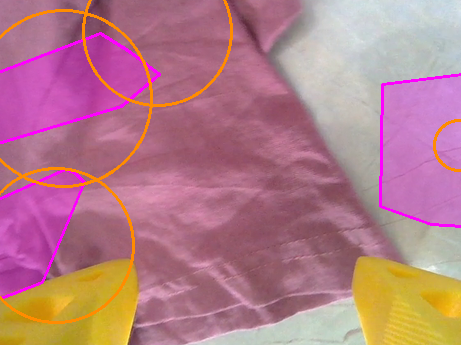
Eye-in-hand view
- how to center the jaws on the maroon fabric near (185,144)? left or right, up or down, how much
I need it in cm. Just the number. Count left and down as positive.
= (2.3, -1.8)
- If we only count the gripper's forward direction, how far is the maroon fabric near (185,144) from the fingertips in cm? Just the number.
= 5.0
